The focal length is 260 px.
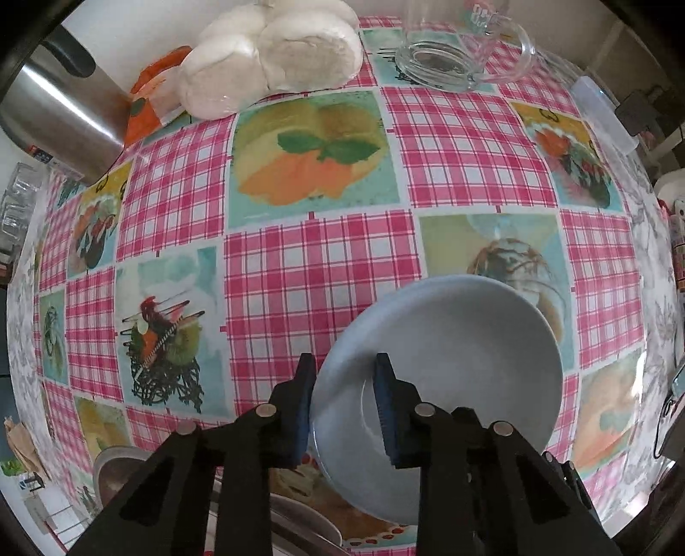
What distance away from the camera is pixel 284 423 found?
7.3 cm

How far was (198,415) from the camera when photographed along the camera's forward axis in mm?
148

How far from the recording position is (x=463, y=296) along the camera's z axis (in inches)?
3.92

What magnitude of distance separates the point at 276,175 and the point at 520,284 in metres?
0.175

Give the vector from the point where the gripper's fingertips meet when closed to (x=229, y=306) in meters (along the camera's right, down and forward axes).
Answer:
(-0.070, -0.027, 0.024)

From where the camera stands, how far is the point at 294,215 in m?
0.156

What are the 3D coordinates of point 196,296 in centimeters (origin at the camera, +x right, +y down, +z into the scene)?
(-9.7, 0.2, 15.7)

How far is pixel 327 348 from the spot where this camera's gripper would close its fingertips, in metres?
0.019

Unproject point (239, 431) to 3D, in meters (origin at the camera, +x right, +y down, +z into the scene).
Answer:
(-0.030, 0.041, 0.066)

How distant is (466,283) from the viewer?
0.306ft

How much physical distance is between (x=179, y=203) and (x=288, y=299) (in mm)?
120

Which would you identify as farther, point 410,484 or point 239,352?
point 239,352

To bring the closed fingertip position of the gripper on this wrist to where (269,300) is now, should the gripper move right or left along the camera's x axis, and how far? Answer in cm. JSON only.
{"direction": "left", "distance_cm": 4.3}

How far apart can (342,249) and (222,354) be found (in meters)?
0.099

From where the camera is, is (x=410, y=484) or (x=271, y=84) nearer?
(x=410, y=484)

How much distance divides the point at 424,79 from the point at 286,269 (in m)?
0.198

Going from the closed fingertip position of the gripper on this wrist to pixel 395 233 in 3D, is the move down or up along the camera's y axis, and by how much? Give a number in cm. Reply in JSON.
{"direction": "up", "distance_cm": 7.1}

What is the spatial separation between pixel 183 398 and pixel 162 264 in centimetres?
9.9

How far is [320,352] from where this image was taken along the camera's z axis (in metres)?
0.147

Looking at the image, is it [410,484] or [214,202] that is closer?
[410,484]

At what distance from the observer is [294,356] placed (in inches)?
5.84

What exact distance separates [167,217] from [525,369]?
254 mm

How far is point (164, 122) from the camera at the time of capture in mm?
168

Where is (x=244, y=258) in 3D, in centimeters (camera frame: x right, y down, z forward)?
(-6.1, -2.3, 15.7)

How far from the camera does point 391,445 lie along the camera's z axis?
6.8cm
